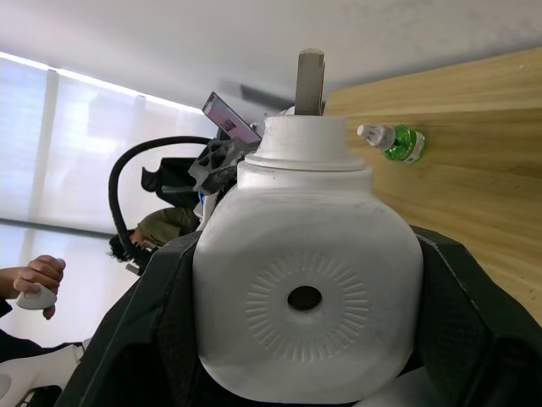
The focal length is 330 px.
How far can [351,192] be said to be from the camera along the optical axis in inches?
3.11

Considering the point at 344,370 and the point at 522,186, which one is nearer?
the point at 344,370

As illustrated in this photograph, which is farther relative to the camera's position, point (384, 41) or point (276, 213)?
point (384, 41)

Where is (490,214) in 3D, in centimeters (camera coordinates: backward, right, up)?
(-32.1, 21.4, -1.3)

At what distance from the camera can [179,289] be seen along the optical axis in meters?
0.073

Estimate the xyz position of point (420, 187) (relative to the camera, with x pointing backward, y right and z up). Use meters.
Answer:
(-0.410, 0.184, 0.016)

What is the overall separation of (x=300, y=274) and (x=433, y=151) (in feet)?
1.256

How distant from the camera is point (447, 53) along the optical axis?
1.435ft

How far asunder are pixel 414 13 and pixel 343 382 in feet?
1.360

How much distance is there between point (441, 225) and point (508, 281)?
3.49 inches

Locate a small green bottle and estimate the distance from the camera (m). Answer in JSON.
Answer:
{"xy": [391, 141], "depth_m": 0.389}

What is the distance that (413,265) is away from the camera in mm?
77

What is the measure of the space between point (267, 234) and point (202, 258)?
0.053 feet

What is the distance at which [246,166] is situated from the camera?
8.6 centimetres

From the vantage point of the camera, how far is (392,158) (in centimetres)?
41.2

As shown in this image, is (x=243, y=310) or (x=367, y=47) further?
(x=367, y=47)

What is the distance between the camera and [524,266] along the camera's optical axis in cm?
28.7

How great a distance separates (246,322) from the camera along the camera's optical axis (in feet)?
0.260
